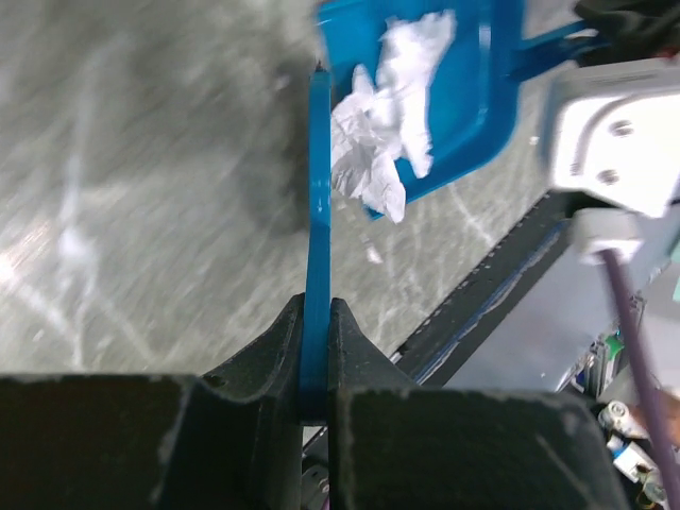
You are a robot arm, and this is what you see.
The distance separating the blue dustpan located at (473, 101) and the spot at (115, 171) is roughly 218 mm.
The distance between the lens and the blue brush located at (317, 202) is 147 mm.
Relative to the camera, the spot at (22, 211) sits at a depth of 165 mm.
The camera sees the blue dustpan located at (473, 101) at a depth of 273 mm.
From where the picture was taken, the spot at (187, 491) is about 34 mm away.
